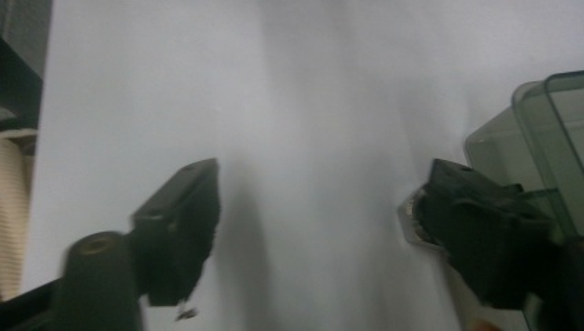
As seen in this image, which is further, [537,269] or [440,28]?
[440,28]

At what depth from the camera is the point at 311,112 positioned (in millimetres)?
123

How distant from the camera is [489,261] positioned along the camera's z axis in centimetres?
6.6

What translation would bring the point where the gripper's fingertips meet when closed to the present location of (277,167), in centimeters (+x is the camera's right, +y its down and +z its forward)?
(-1.4, -0.6, 0.4)

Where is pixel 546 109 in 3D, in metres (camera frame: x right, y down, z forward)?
(0.067, -0.015, 0.078)

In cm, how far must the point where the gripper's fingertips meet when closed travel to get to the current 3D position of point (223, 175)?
3.5

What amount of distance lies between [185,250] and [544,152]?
0.095 meters

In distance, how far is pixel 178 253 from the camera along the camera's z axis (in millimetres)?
67

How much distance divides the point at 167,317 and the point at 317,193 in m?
0.065

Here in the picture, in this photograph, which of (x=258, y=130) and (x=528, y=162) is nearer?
(x=528, y=162)

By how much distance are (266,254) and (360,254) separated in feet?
0.109

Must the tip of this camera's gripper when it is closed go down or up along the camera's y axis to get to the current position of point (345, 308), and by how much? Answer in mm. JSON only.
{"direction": "down", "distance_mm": 42}

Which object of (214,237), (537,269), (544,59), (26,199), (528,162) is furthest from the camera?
(26,199)

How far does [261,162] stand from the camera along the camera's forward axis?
117mm

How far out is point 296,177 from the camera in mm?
115

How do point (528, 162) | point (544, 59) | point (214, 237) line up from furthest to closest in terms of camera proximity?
point (544, 59), point (214, 237), point (528, 162)

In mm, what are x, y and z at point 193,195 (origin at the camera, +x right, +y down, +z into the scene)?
(-25, 8, 76)

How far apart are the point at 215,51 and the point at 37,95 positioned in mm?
286

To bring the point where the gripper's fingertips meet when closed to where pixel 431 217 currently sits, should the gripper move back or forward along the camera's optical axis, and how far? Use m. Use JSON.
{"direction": "back", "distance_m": 0.028}

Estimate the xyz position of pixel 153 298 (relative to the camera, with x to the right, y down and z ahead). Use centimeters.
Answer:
(-3.2, 3.1, 6.9)

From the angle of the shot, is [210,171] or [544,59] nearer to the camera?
[210,171]

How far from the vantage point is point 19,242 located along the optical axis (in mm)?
164

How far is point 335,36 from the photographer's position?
134mm

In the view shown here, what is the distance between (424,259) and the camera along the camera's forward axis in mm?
106

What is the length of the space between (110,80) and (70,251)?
3.64 inches

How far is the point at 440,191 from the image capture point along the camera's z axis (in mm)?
81

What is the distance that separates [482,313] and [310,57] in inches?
4.50
